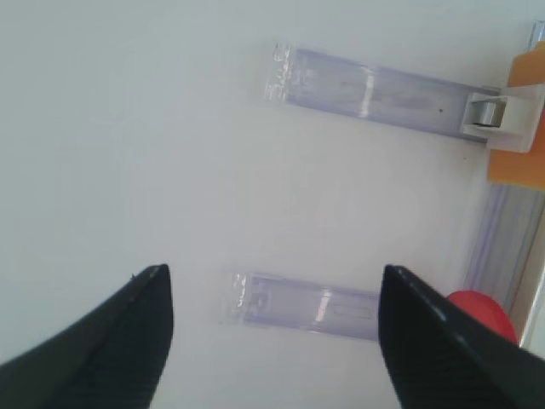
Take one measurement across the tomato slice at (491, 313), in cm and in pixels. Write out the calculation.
Real span ≈ 4.4 cm
Opposite edges: (458, 290), (514, 330)
Span in the image = √((514 − 458)² + (330 − 290)²) = 69 px
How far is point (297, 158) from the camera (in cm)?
27.9
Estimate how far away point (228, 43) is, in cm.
26.6
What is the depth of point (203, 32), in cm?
26.4
